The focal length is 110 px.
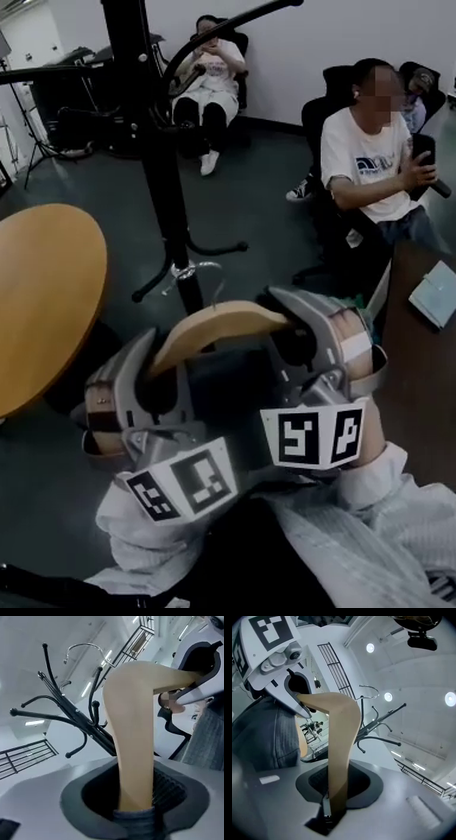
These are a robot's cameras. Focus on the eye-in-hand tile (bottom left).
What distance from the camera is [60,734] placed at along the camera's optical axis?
3577mm

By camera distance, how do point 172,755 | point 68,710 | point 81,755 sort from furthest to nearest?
point 81,755 > point 172,755 > point 68,710

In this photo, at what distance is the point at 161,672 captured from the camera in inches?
4.17

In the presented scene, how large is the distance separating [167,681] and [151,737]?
67 mm

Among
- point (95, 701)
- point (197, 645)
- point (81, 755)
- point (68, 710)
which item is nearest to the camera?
point (197, 645)

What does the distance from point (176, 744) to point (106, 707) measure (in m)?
3.147

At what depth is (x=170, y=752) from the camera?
2759 mm

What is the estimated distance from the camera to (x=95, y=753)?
308.4 centimetres

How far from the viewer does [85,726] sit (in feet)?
1.273

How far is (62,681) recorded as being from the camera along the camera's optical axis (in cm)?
518.0

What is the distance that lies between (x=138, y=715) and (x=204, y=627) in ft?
0.433

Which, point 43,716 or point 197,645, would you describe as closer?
point 197,645

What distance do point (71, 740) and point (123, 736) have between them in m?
3.529

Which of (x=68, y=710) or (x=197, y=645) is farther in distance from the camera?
(x=68, y=710)

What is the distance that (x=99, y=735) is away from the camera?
0.385 m

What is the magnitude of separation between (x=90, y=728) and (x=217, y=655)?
0.376 metres

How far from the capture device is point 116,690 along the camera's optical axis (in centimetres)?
10.2

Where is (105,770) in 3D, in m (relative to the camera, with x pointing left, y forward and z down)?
(0.006, 0.087, 0.033)

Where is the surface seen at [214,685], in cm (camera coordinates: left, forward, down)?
(-11.3, 8.4, -4.2)

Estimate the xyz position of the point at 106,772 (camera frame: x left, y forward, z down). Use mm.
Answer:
(5, 88, 35)

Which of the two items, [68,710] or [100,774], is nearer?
[100,774]

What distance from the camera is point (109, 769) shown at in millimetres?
90

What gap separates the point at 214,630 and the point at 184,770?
0.147m
